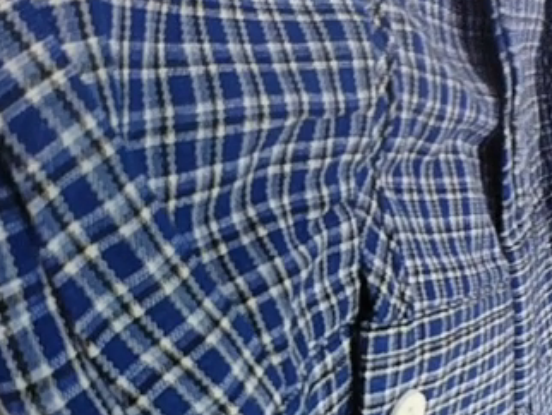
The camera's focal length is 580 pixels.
Prompt: From where this photo was taken, how far away is pixel (366, 276)? A rough figure will do. Say it as you would aloud.
Response: Ten centimetres.

Prompt: How much distance separates the camera from pixel (144, 150)? A rough figure will do. Say it as you would aloud.
Response: Seven centimetres.

Prompt: Compare the depth of pixel (66, 146) and pixel (347, 340); which is closer to the camera?
Response: Pixel (66, 146).

Prompt: Camera-to-pixel (515, 396) range? A rough figure will do. Say it as you would aloud.
Response: Sixteen centimetres.

